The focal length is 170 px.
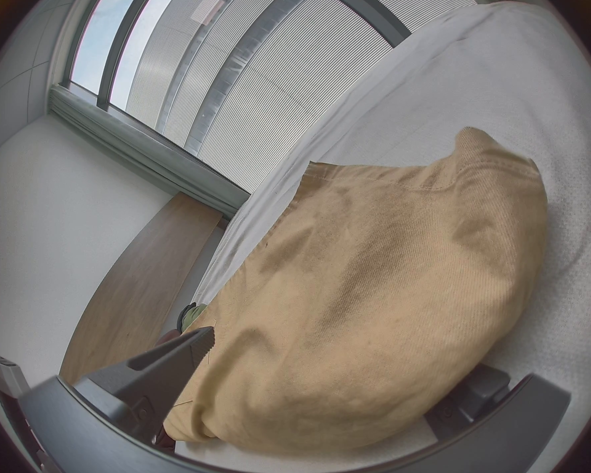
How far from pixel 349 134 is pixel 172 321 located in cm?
100.2

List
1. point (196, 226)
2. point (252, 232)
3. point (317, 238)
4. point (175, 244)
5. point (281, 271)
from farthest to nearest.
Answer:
point (196, 226) → point (175, 244) → point (252, 232) → point (281, 271) → point (317, 238)

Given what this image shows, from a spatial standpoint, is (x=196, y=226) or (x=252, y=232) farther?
(x=196, y=226)

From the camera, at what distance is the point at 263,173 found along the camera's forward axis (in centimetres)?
112.5

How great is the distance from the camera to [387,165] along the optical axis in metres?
0.14

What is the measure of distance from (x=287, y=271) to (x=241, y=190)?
1150 mm

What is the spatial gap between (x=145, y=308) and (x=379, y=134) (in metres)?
1.05

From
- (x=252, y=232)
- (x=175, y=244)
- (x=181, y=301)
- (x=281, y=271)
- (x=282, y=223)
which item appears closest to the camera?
(x=281, y=271)

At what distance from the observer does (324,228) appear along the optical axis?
0.441 ft

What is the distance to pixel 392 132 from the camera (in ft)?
0.51

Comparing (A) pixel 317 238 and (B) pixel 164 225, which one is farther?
(B) pixel 164 225

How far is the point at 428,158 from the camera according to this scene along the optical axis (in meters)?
0.10

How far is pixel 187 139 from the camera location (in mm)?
1008

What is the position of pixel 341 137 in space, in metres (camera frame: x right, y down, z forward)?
(0.082, -0.177, 0.278)

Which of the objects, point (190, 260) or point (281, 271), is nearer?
point (281, 271)

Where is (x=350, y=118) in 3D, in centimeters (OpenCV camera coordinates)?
(11.3, -24.1, 30.3)

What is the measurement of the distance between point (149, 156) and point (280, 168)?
98.5 cm

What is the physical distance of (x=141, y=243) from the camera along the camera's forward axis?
77.3cm

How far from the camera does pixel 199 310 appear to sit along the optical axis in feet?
1.19

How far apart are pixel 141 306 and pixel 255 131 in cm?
115.6

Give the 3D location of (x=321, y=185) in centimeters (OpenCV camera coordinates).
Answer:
(3.2, -6.1, 20.1)

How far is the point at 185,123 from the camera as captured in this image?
3.060 ft

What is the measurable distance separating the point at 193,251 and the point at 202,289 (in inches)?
16.61
